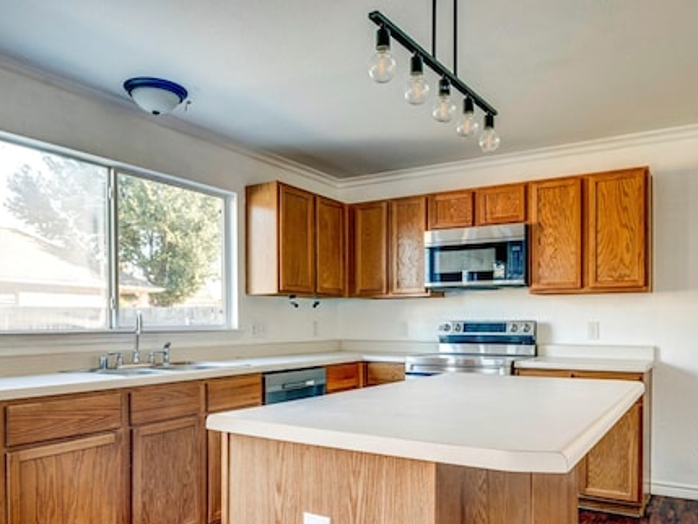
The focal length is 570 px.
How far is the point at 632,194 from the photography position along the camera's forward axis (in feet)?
11.5

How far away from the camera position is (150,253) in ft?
11.5

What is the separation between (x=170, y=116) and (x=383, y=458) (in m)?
2.89

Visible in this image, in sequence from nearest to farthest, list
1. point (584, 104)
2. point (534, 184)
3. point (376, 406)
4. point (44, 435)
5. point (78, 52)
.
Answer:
point (376, 406), point (44, 435), point (78, 52), point (584, 104), point (534, 184)

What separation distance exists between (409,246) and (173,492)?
2.44m

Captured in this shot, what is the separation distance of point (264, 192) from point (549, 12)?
2.29m

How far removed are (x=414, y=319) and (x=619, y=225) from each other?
1.76m

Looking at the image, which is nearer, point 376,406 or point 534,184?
point 376,406

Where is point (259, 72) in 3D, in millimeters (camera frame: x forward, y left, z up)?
(2894, 432, 922)

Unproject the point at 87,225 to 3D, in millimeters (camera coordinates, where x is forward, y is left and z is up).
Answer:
(3175, 1400, 190)

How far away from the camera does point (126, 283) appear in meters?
3.32

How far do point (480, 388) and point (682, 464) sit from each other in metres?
2.32

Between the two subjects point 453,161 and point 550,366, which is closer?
point 550,366

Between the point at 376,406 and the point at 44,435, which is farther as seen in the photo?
the point at 44,435

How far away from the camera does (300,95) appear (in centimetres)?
317

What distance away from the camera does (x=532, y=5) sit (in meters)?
2.23

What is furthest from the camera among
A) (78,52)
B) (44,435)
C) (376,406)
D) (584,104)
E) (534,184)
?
(534,184)

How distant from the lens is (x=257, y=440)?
4.76 ft

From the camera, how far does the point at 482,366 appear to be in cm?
378

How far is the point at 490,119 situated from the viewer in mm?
2239

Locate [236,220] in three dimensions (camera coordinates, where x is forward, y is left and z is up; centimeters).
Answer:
(407, 77, 28)

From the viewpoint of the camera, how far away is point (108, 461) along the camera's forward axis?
2.49 metres

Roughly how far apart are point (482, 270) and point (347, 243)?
3.93 ft
